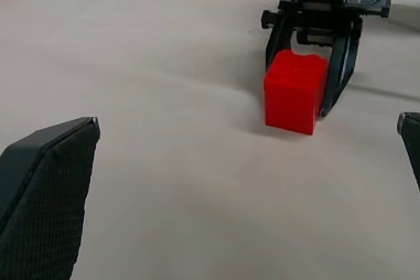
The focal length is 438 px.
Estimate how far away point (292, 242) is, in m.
0.203
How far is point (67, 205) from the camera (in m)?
0.080
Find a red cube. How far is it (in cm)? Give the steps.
Position in the image: (297, 92)
Endpoints: (286, 130), (299, 55)
Span in pixels = sqrt((299 - 286)^2 + (130 - 55)^2) = 76 px
Physical span: about 4.7 cm
Depth = focal length * physical span / span in pixels = 438 * 4.7 / 76 = 27.1 cm
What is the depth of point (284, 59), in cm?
26.7
